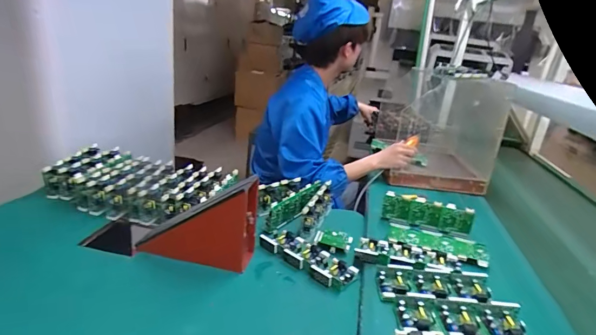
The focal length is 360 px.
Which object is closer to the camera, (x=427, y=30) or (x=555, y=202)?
(x=555, y=202)

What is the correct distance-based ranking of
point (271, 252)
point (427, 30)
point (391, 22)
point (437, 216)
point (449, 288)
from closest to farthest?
1. point (449, 288)
2. point (271, 252)
3. point (437, 216)
4. point (427, 30)
5. point (391, 22)

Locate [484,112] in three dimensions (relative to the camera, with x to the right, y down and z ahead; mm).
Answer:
(558, -165, 1075)

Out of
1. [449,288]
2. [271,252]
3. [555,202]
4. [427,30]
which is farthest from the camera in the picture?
[427,30]

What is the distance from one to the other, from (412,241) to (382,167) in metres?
0.341

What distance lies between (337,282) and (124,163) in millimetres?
616

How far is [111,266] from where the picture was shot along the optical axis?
681mm

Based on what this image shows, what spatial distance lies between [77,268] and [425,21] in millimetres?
1732

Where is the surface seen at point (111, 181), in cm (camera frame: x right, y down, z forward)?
(-43.5, 3.3, 83.9)

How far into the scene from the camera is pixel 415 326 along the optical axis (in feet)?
1.821

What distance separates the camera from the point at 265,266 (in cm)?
70.4

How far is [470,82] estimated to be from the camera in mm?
1214

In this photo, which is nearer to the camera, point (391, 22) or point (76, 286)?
point (76, 286)

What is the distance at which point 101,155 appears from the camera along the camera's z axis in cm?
94.5

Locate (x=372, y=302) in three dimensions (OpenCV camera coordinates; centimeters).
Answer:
(12.7, 23.0, 61.4)

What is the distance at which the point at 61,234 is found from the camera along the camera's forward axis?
0.741 m

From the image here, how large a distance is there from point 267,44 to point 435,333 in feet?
7.676

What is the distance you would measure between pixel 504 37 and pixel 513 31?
38 mm

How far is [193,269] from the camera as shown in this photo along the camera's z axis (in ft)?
2.238

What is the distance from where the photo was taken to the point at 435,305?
1.945 ft

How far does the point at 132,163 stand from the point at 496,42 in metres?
1.435

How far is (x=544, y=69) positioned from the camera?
171.5 centimetres

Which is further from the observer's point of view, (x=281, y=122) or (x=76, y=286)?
(x=281, y=122)
